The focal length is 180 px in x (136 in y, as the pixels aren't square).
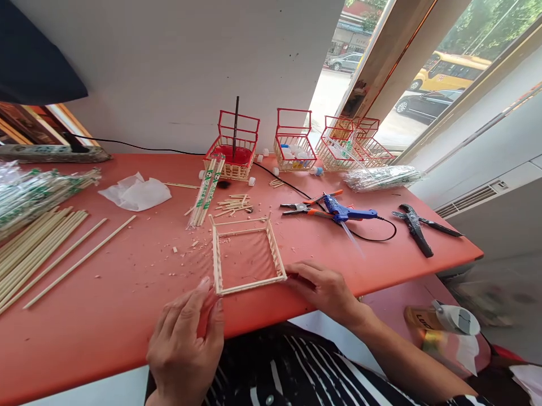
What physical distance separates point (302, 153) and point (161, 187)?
0.360 metres

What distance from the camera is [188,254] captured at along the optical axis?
33.2cm

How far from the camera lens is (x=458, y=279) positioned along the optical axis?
829mm

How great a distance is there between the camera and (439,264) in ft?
1.172

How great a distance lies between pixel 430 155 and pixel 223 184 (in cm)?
116.0

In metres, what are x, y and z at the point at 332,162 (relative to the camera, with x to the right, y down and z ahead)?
(0.184, -0.162, 0.525)

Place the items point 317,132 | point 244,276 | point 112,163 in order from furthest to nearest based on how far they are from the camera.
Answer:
point 317,132, point 112,163, point 244,276

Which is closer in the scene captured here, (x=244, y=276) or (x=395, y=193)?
(x=244, y=276)

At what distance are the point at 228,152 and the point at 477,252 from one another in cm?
70.6

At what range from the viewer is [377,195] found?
516 millimetres

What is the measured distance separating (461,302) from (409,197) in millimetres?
810

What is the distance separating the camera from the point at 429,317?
18.99 inches

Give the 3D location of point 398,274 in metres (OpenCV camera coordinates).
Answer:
(0.253, 0.188, 0.331)

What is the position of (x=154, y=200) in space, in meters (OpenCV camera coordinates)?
(-0.239, -0.007, 0.402)

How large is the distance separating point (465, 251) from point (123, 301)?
691 mm

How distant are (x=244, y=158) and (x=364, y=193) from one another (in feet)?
1.208

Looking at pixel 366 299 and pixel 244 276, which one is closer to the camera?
pixel 244 276

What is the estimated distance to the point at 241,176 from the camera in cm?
46.2

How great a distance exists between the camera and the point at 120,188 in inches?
16.65

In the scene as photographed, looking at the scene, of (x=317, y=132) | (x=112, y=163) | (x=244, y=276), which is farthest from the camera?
(x=317, y=132)

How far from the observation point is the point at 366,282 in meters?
0.318

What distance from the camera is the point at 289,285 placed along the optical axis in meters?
0.280
